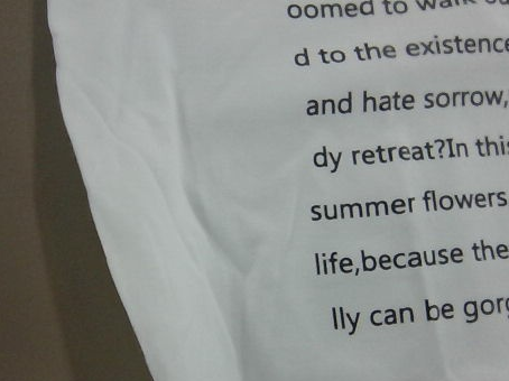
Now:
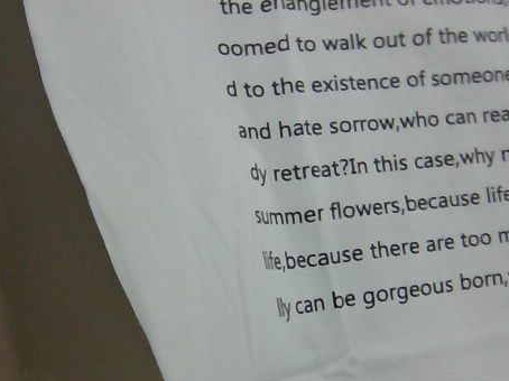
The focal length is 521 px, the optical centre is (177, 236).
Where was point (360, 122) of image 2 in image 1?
[461, 95]
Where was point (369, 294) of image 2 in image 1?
[471, 304]
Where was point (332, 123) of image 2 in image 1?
[427, 98]
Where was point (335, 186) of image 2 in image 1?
[432, 173]
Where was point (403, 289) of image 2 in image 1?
out of view
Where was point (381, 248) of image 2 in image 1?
[485, 248]
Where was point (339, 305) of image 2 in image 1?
[433, 317]
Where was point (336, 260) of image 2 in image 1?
[431, 261]
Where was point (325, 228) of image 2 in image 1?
[417, 223]
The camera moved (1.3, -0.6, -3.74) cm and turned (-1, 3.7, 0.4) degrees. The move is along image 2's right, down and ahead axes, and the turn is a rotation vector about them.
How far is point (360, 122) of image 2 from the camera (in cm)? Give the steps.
Match in image 1: (461, 95)
Lens distortion: small
Without the rotation = (461, 95) rotated by (1, -3.7, -0.4) degrees = (419, 88)
Disparity in x = 419 − 360 = 59 px
Pixels from centre = 419 − 177 = 242 px
Depth = (focal length × move right − pixels from centre × move ahead) ÷ disparity = (521 × 1.3 − 242 × (-3.74)) ÷ 59 = (677.3 − (-905.08)) ÷ 59 = 1582.38 ÷ 59 = 26.8 cm
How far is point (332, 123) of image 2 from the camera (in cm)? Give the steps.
Match in image 1: (427, 98)
Lens distortion: small
Without the rotation = (427, 98) rotated by (1, -3.7, -0.4) degrees = (387, 91)
Disparity in x = 387 − 332 = 55 px
Pixels from centre = 387 − 177 = 210 px
Depth = (focal length × move right − pixels from centre × move ahead) ÷ disparity = (521 × 1.3 − 210 × (-3.74)) ÷ 55 = (677.3 − (-785.4)) ÷ 55 = 1462.7 ÷ 55 = 26.6 cm
